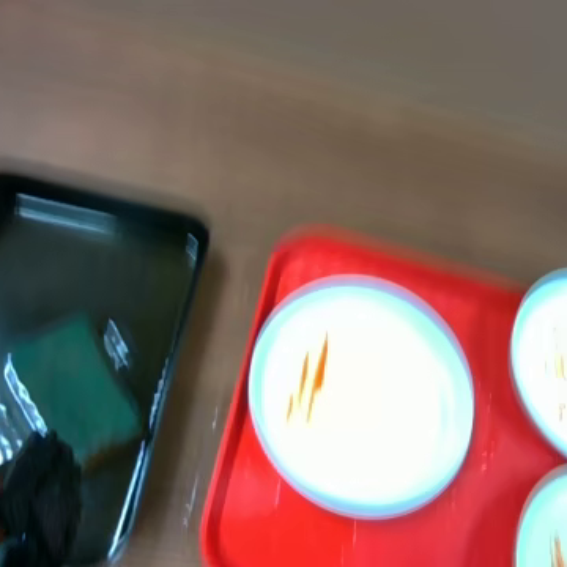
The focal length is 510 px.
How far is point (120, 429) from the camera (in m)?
0.335
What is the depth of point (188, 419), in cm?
38.1
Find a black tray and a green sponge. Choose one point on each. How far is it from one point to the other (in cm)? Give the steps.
Black tray: at (49, 254), depth ≈ 41.4 cm
Green sponge: at (84, 403), depth ≈ 33.7 cm
Gap in the image plane ≈ 12.3 cm
Depth gap = 41.4 - 33.7 = 7.7 cm
Total distance = √(gap in the image plane² + depth gap²) = √(12.3² + 7.7²) = 14.5 cm
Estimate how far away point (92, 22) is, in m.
0.548
